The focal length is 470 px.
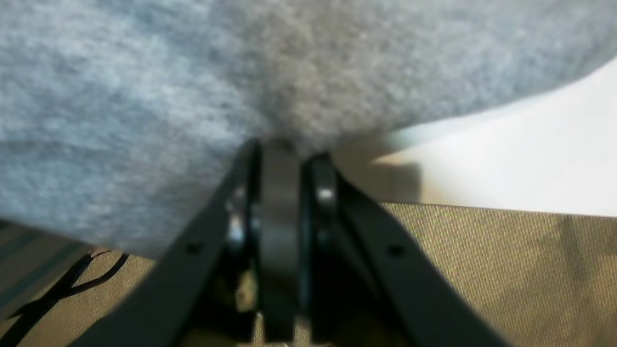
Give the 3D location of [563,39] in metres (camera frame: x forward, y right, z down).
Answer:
(0.122, 0.064, -0.033)

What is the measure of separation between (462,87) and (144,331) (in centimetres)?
10.0

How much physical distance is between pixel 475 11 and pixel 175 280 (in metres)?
0.10

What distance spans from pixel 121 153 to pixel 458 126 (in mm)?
104

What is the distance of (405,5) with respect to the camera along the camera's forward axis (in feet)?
0.41

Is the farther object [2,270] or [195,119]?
[2,270]

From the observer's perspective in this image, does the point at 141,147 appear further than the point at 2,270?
No

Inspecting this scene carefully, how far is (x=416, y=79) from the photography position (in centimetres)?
12.5

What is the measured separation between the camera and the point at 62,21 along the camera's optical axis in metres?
0.13

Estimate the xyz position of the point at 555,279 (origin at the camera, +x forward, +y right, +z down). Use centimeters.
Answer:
(90.2, 47.7, 20.7)

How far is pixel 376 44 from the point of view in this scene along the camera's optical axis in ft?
0.41

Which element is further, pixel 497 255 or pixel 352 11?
pixel 497 255

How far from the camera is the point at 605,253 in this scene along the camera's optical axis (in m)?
0.88

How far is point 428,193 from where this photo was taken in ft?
0.53

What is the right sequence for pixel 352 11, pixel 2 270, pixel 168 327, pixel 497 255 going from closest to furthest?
pixel 168 327
pixel 352 11
pixel 2 270
pixel 497 255

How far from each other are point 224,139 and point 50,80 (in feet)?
0.17

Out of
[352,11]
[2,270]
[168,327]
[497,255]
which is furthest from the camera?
[497,255]

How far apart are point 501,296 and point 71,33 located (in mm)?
957

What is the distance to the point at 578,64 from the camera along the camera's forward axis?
125 millimetres

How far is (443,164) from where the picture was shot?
157mm

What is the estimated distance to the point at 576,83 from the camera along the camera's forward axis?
14.6 cm

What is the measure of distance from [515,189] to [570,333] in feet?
3.15

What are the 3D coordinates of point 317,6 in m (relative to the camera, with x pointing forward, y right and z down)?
(0.124, 0.002, -0.042)
